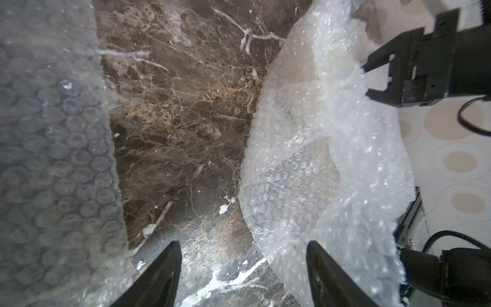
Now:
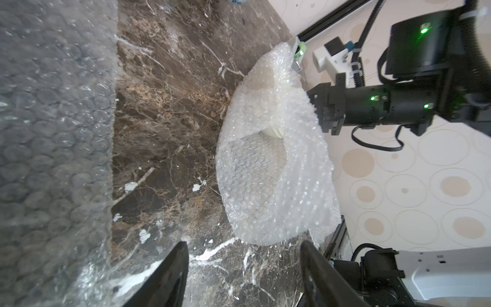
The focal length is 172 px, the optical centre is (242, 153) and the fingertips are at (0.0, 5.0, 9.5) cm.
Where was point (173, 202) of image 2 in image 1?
[198, 233]
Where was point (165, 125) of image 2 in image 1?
[178, 147]
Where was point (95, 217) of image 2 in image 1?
[117, 273]
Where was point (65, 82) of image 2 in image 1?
[51, 139]
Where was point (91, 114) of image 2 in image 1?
[89, 166]
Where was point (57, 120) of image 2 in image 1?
[55, 185]
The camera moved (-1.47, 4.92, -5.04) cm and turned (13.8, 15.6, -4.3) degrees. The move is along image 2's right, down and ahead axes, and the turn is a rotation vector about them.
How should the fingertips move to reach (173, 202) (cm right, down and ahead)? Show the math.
Match in image 1: (198, 233)
Lens distortion: small
Corrected for the turn = (198, 233) rotated by (-13.8, -15.6, 4.3) degrees = (119, 301)
Shift in y = 301 − 202 = 99 px
Pixels from centre = 301 − 153 = 148 px
Depth = (focal length × move down − pixels from centre × move ahead) ÷ shift = (172 × 4.92 − 148 × (-5.04)) ÷ 99 = (846.24 − (-745.92)) ÷ 99 = 1592.16 ÷ 99 = 16.1 cm
Right of the camera ≈ -6.5 cm
Down from the camera ≈ 4.3 cm
From the fingertips = (right, down, depth) − fingertips = (-6.5, 4.3, 16.1) − (0.0, 5.0, 9.5) = (-6.5, -0.7, 6.6) cm
Would the fingertips close on that exact spot? no
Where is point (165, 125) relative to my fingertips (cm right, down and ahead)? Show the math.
Match in image 1: (178, 147)
Lens distortion: small
Corrected for the turn = (178, 147) rotated by (-13.8, -15.6, 4.3) degrees = (114, 184)
Shift in y = 184 − 125 = 59 px
Pixels from centre = 184 − 153 = 31 px
Depth = (focal length × move down − pixels from centre × move ahead) ÷ shift = (172 × 4.92 − 31 × (-5.04)) ÷ 59 = (846.24 − (-156.24)) ÷ 59 = 1002.48 ÷ 59 = 17.0 cm
Right of the camera ≈ -7.6 cm
Down from the camera ≈ -2.5 cm
From the fingertips = (right, down, depth) − fingertips = (-7.6, -2.5, 17.0) − (0.0, 5.0, 9.5) = (-7.6, -7.5, 7.5) cm
Would the fingertips close on that exact spot? no
